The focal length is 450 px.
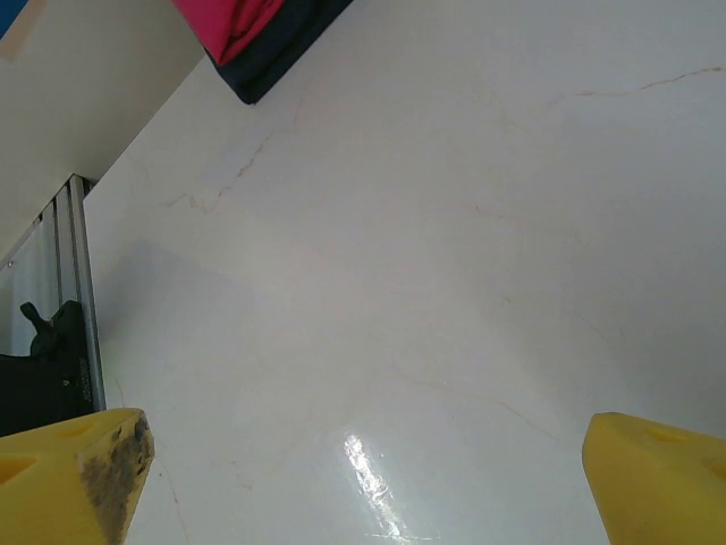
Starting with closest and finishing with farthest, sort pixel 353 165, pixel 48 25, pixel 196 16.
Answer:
pixel 353 165, pixel 196 16, pixel 48 25

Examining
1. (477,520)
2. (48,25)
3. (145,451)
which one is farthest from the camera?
(48,25)

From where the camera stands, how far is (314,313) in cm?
25.9

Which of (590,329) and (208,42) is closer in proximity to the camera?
(590,329)

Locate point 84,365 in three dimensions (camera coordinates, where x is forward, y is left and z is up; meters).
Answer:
(0.373, 0.233, -0.078)

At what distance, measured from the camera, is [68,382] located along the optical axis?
358mm

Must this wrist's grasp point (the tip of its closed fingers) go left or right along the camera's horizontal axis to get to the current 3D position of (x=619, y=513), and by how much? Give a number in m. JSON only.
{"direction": "right", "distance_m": 0.047}

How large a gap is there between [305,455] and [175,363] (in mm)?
137

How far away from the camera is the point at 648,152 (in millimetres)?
189

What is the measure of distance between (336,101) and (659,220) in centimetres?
22.0

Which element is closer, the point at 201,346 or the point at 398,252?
the point at 398,252

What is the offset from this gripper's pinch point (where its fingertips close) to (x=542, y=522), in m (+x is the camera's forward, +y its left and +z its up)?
(0.070, -0.066, -0.059)

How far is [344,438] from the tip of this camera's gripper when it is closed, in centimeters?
13.6

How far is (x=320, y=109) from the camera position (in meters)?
0.323

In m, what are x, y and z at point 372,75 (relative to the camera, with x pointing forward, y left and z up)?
(0.305, -0.008, 0.135)

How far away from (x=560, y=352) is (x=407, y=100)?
0.586ft

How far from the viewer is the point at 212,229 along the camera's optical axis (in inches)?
13.60

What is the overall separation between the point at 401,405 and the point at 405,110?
17.6cm

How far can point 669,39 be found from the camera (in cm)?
20.0

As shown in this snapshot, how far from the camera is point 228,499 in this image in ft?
0.812

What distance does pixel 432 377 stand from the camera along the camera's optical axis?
20.7 cm

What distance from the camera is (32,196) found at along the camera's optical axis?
548mm

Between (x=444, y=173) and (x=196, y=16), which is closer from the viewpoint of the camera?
(x=444, y=173)

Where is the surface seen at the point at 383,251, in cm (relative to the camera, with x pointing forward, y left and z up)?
(24.7, -1.3, 1.2)

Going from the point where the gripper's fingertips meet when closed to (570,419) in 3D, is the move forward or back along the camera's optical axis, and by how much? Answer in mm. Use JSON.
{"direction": "forward", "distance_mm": 77}

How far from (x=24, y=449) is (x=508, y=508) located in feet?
0.533

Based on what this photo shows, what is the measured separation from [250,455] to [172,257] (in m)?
0.187
